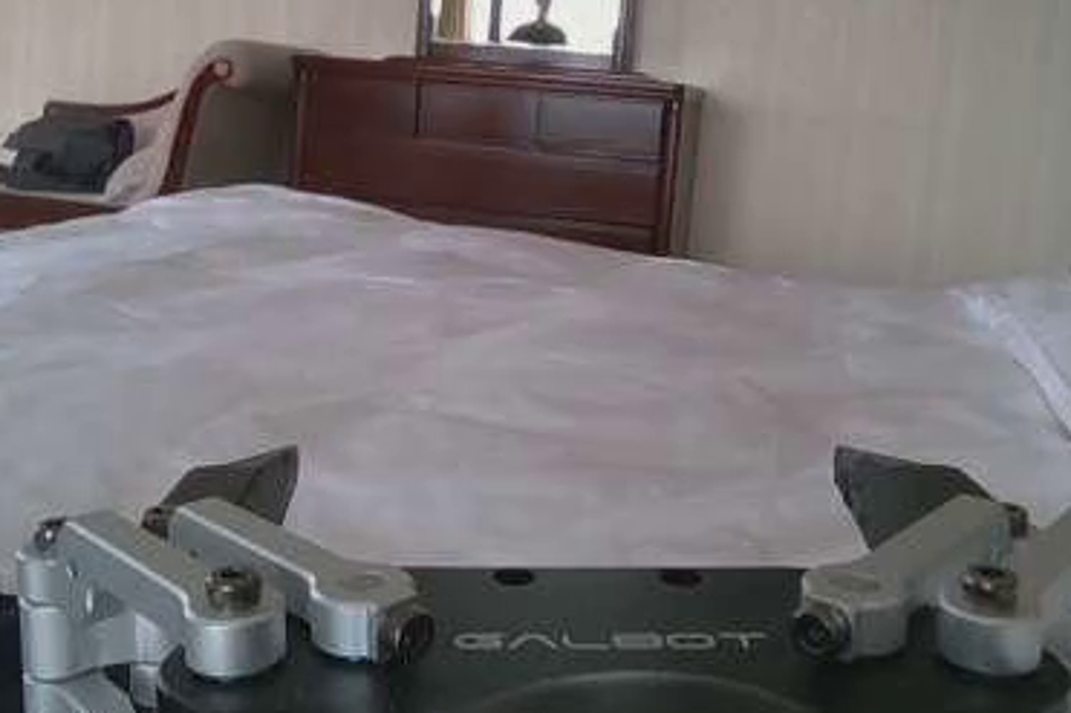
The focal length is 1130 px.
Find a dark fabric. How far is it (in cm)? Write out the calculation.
Pixel: (62, 151)
Endpoints: (8, 148), (129, 155)
Apparent size = √((129 − 8)² + (155 − 148)²) = 121 px
True size ≈ 38.5 cm
Depth = focal length × true size ÷ apparent size = 1130 × 38.5 ÷ 121 = 359.5 cm
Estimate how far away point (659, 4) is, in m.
3.554
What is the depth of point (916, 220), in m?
3.405
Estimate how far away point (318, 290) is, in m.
1.093
